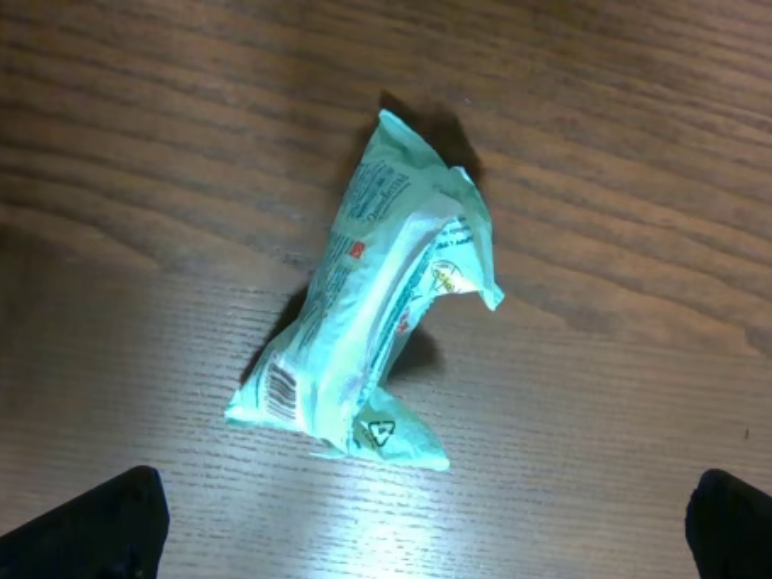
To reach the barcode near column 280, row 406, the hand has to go left.
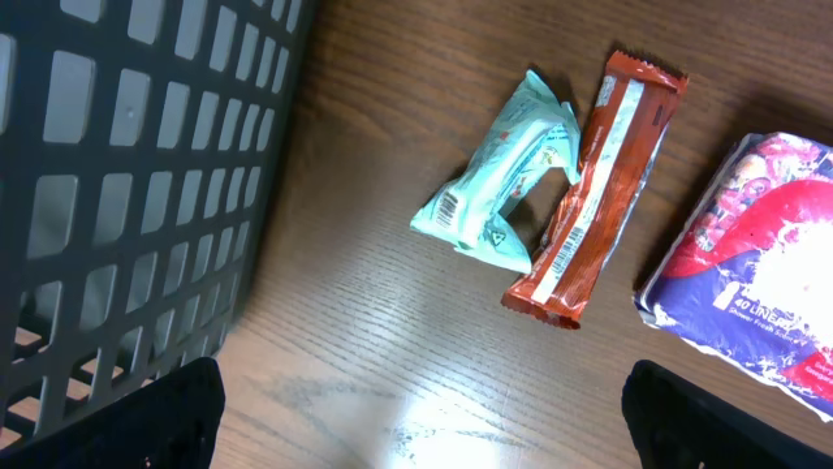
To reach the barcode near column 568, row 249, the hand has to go right.
